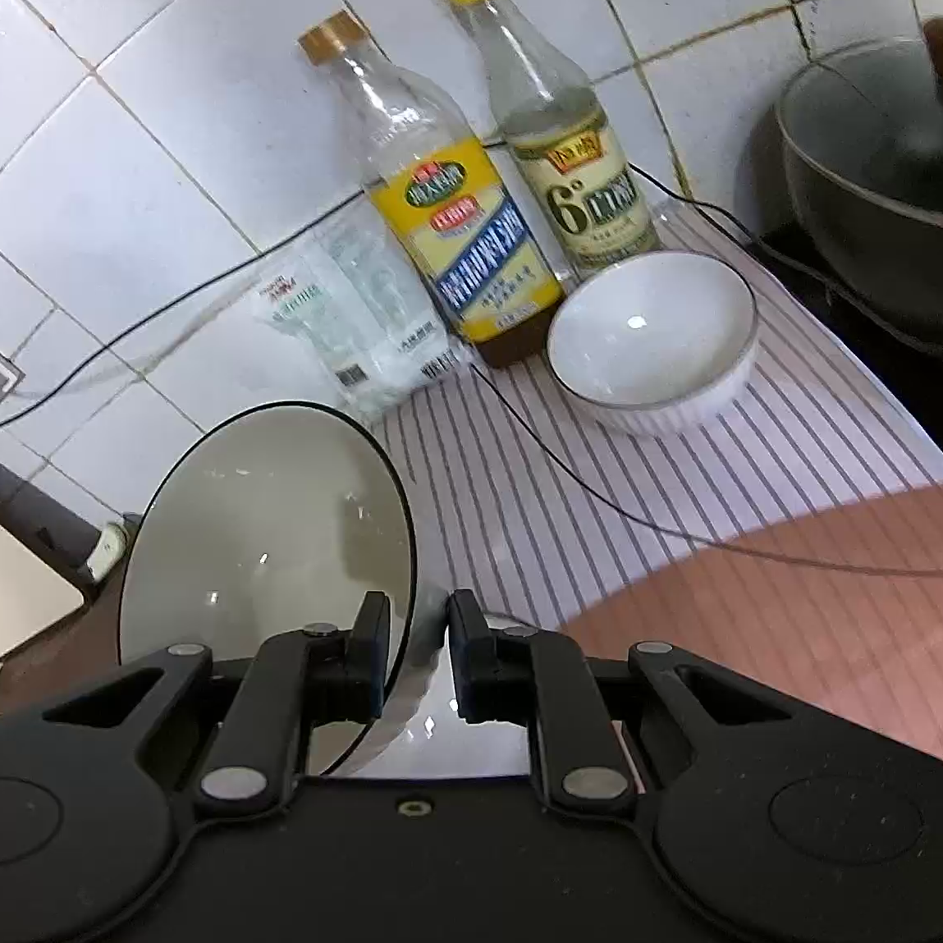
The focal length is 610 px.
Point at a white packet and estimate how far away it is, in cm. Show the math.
Position in the image: (343, 287)
Opposite edges: (300, 238), (405, 398)
Span in the image = √((405 − 300)² + (398 − 238)²) = 191 px
Physical span ≈ 13.9 cm
Depth = focal length × physical span / span in the image = 610 × 13.9 / 191 = 44.4 cm
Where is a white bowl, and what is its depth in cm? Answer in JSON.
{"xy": [649, 346], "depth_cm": 34.1}
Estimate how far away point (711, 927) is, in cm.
3.6
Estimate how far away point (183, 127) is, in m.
0.33
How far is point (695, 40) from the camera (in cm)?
32.6
